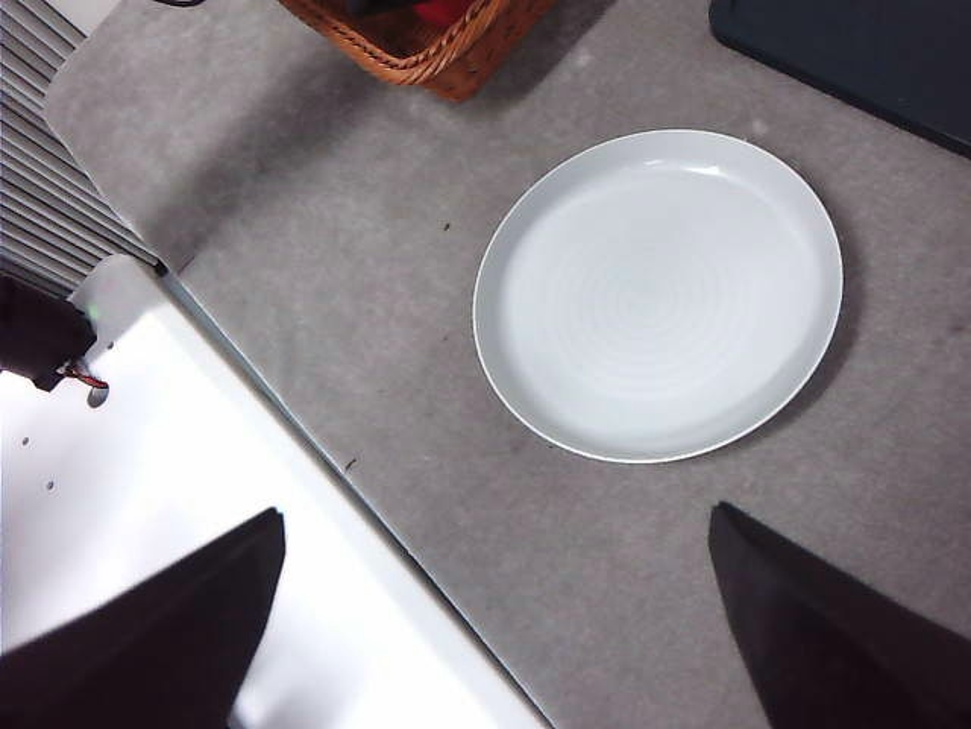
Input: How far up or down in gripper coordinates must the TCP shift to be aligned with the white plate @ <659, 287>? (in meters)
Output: Down 0.022 m.
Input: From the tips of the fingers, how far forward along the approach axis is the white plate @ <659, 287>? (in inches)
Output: Around 9.8 in.
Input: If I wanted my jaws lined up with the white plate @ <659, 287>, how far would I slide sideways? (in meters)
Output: Right 0.085 m.
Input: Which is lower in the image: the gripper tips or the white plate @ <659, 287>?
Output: The gripper tips.
